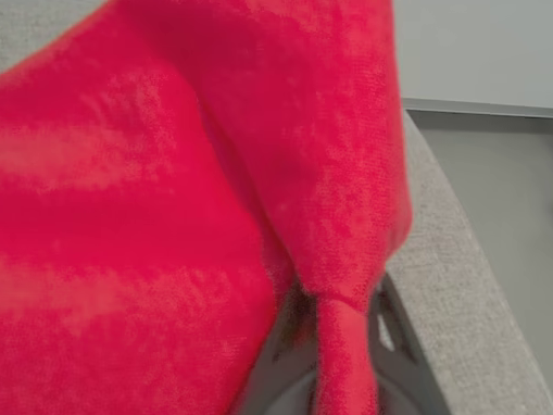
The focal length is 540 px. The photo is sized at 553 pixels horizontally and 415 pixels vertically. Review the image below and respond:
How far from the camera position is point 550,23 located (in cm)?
55.5

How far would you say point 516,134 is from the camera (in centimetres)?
64.9

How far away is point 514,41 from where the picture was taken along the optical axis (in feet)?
1.88

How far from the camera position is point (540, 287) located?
0.54 m

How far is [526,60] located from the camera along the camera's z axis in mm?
599

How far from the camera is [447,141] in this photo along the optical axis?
62.3 centimetres

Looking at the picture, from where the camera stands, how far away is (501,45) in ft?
1.88

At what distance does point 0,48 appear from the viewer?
18.4 cm
